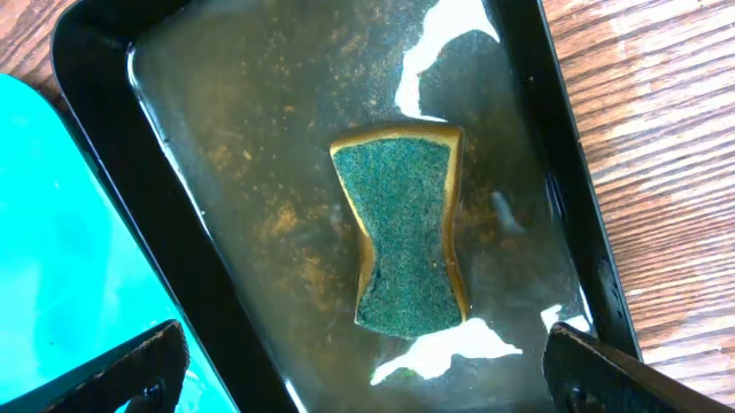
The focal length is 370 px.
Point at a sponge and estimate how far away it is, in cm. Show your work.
Pixel: (396, 162)
Endpoints: (395, 126), (403, 336)
Apparent size = sqrt((403 - 395)**2 + (336 - 126)**2) = 210 px
Actual size ~ 9.4 cm
Distance = focal length * actual size / apparent size = 370 * 9.4 / 210 = 16.6 cm
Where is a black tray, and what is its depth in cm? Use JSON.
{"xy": [100, 28], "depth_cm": 16.3}
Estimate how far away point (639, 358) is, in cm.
13.9
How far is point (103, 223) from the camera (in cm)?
22.7
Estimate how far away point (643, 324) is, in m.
0.176
